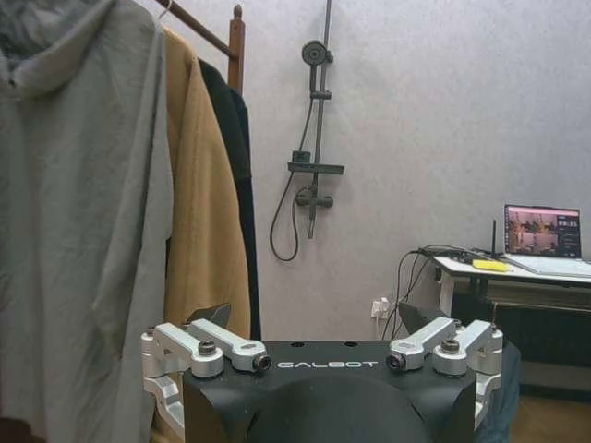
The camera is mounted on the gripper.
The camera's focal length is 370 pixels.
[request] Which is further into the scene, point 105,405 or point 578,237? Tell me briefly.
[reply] Of point 105,405 and point 578,237, the more distant from the viewpoint is point 578,237.
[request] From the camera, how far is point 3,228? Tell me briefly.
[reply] In this image, the depth of point 3,228 is roughly 55 centimeters.
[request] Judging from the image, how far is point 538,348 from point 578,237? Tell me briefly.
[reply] Point 538,348 and point 578,237 sit about 57 centimeters from each other.
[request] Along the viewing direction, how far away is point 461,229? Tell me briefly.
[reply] Measured from the camera, point 461,229 is 186 centimeters away.
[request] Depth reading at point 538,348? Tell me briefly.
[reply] Relative to the camera, point 538,348 sits at a depth of 144 centimeters.
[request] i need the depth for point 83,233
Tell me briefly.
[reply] From the viewpoint of this photo, point 83,233 is 48 centimeters away.
